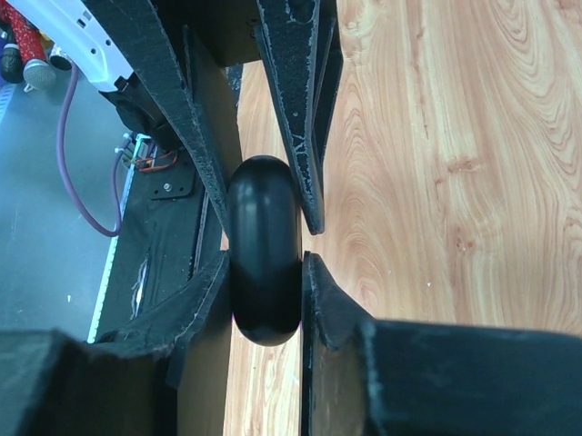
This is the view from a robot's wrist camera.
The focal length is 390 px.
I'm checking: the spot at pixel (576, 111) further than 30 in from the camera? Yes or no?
No.
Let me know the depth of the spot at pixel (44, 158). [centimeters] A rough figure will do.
64 cm.
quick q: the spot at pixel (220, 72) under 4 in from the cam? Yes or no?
No.
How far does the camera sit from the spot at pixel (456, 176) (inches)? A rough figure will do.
17 in.
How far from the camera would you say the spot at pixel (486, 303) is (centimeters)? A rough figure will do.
37 cm.
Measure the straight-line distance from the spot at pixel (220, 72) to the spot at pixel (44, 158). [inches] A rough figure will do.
25 in.
